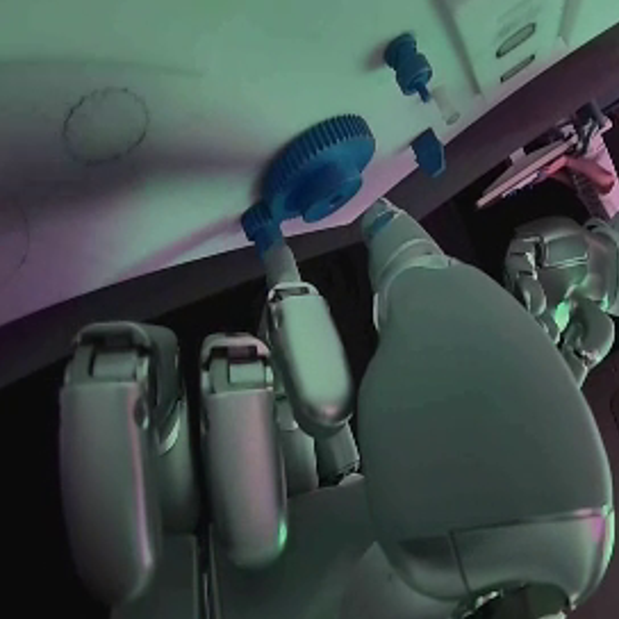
Prompt: How far is the spot at pixel (347, 105) to the spot at pixel (517, 176)?
(A) 278.2 cm
(B) 153.1 cm
Response: B

Prompt: How far from the spot at pixel (401, 12) is the spot at pixel (219, 39)?
(A) 6.1 cm
(B) 3.0 cm
Response: A

Prompt: How far apart, point to point, are the spot at pixel (199, 187) and the spot at pixel (340, 233)?
(A) 19.7 cm
(B) 40.1 cm
(C) 28.1 cm
(D) 57.4 cm
Response: C

Prompt: What's the distance to the spot at pixel (517, 176) from the camera position?
(A) 120.7 cm
(B) 27.5 cm
(C) 13.1 cm
(D) 57.6 cm
Response: A

Prompt: Give the depth of the spot at pixel (274, 205) relative to the camera.
(A) 3.1 cm
(B) 31.4 cm
(C) 6.7 cm
(D) 14.5 cm
Response: D

Prompt: Depth comparison between the spot at pixel (347, 105) and the spot at pixel (401, 12): which is farther?
(A) the spot at pixel (401, 12)
(B) the spot at pixel (347, 105)
Response: B

Prompt: closest to cam between the spot at pixel (199, 187) and the spot at pixel (340, 233)?
(A) the spot at pixel (340, 233)
(B) the spot at pixel (199, 187)
Response: B

Prompt: The spot at pixel (219, 39) is less than 10 cm from camera, true?
(A) No
(B) Yes
Response: B

